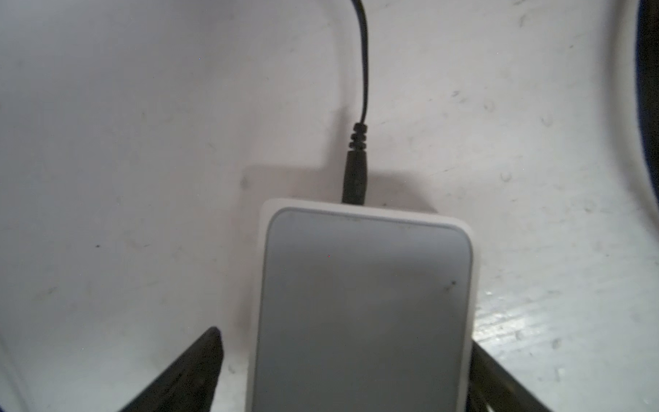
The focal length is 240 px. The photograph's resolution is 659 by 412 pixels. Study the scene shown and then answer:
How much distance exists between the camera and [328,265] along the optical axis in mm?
78

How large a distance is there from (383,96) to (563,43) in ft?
0.215

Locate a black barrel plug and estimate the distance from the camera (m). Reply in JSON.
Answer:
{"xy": [355, 175], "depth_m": 0.086}

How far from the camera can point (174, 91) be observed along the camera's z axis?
103 mm

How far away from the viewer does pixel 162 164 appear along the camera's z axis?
4.14 inches

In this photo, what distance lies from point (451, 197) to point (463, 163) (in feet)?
0.041

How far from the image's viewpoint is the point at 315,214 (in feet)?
0.254

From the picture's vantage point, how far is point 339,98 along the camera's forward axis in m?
0.095

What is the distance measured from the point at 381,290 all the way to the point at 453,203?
43 mm

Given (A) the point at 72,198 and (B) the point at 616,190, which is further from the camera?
(A) the point at 72,198

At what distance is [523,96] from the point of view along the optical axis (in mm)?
88

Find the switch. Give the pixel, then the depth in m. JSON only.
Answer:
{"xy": [360, 306], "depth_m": 0.077}

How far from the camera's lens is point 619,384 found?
0.299 ft

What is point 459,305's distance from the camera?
74mm

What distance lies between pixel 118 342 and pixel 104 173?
0.231ft

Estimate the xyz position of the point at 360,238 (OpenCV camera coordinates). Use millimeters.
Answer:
(10, 9, 76)

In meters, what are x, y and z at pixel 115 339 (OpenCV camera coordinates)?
(-0.096, 0.056, 0.112)

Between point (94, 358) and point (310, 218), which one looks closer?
point (310, 218)
